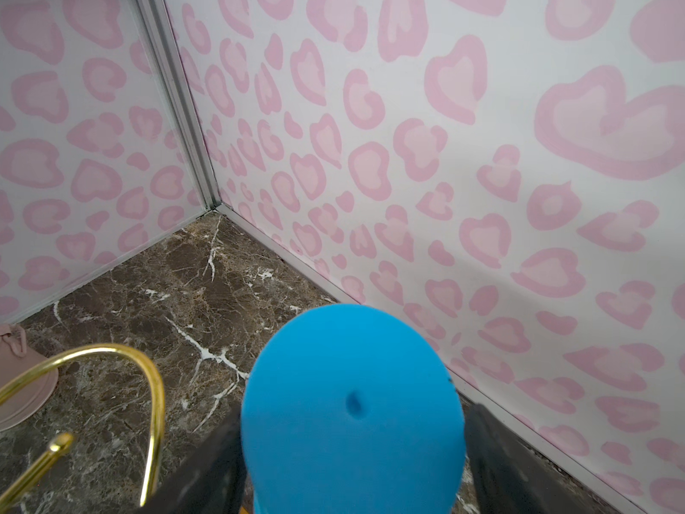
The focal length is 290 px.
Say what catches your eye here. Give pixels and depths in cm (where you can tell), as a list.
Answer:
- wall (504, 275): 32.4 cm
- blue glass (349, 378)

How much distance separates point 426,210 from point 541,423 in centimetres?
34.4

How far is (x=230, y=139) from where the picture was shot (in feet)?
1.75

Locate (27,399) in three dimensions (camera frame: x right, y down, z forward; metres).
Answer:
(-0.400, 0.169, 0.386)

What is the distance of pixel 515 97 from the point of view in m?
0.23

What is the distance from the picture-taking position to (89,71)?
0.45m

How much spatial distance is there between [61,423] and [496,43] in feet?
2.06

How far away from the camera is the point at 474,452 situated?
0.283 feet

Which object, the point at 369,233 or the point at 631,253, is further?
the point at 369,233

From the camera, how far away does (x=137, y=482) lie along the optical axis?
1.165ft

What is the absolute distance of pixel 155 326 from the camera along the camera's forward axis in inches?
18.92

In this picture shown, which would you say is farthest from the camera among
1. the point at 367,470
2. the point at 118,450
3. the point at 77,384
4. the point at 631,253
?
the point at 77,384

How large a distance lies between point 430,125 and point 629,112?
153 mm

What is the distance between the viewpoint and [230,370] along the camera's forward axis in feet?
1.45

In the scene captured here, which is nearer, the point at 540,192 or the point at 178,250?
the point at 540,192

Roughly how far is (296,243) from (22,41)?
1.434ft

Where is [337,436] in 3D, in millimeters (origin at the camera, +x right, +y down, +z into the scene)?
(-1, 43, 74)

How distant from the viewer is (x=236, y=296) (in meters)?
0.52
